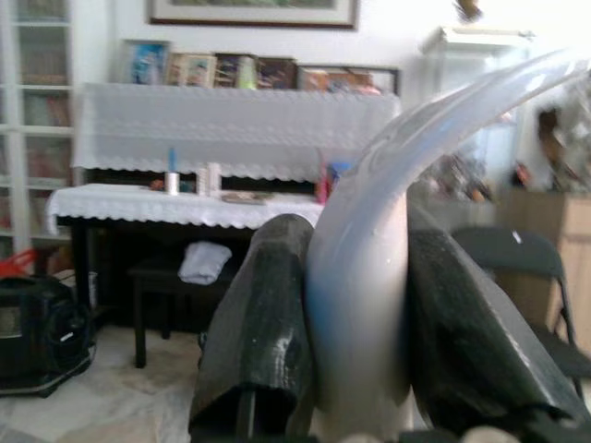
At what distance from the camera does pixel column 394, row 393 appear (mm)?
69 mm
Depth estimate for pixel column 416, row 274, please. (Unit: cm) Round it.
7 cm
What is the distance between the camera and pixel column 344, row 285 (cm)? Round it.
6 cm
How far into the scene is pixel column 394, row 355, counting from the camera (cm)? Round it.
7 cm
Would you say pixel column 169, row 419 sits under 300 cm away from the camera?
yes
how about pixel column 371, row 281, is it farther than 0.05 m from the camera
yes
